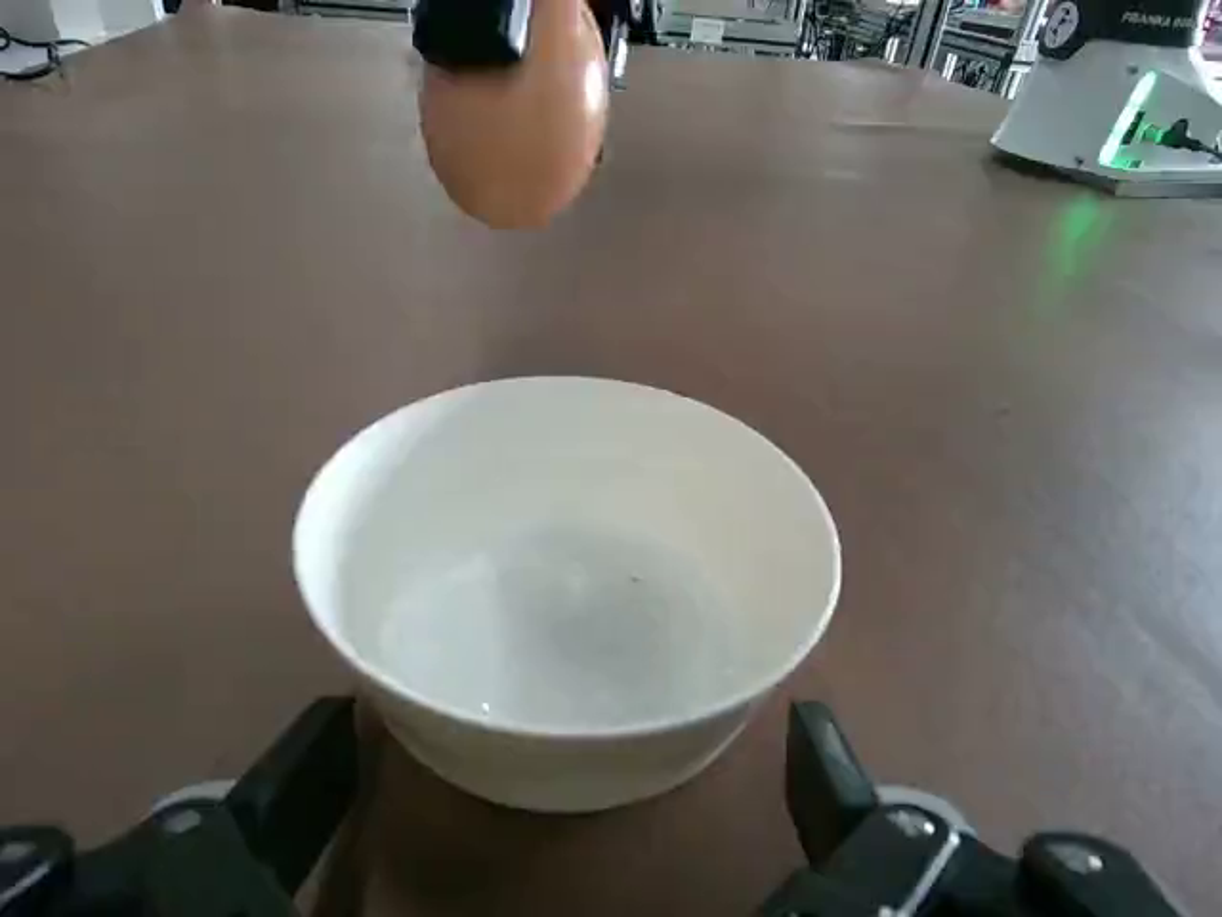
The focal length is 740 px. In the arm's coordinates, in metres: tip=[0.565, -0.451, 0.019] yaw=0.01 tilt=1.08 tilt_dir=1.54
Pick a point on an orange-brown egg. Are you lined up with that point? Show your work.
Orange-brown egg: pixel (516, 115)
Going straight down, the gripper lands at: (573, 741)
Gap right in the image: about -0.025 m
Gap up in the image: about 0.103 m
Image right, in the arm's axes = (cos(yaw), sin(yaw)) = (cos(0.01), sin(0.01)) = (1.000, 0.010)
Image up, in the arm's axes = (-sin(yaw), cos(yaw)) = (-0.010, 1.000)
Move = gap right * image right + gap up * image up = -0.025 * (1.000, 0.010) + 0.103 * (-0.010, 1.000) = (-0.026, 0.103) m
Goal = tip + move = (0.565, -0.451) + (-0.026, 0.103) = (0.539, -0.348) m
Length of the move = sqrt((-0.026)^2 + 0.103^2) = 0.106 m
Lined up (within 0.02 m)? 0.106 >= 0.02, so no
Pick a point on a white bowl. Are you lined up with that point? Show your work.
White bowl: pixel (568, 583)
Going straight down, the gripper lands at: (573, 741)
Gap right in the image: about -0.005 m
Gap up in the image: about 0.042 m
Image right, in the arm's axes = (cos(yaw), sin(yaw)) = (cos(0.01), sin(0.01)) = (1.000, 0.010)
Image up, in the arm's axes = (-sin(yaw), cos(yaw)) = (-0.010, 1.000)
Move = gap right * image right + gap up * image up = -0.005 * (1.000, 0.010) + 0.042 * (-0.010, 1.000) = (-0.005, 0.042) m
Goal = tip + move = (0.565, -0.451) + (-0.005, 0.042) = (0.560, -0.409) m
Length of the move = sqrt((-0.005)^2 + 0.042^2) = 0.042 m
Lined up (within 0.02 m)? 0.042 >= 0.02, so no
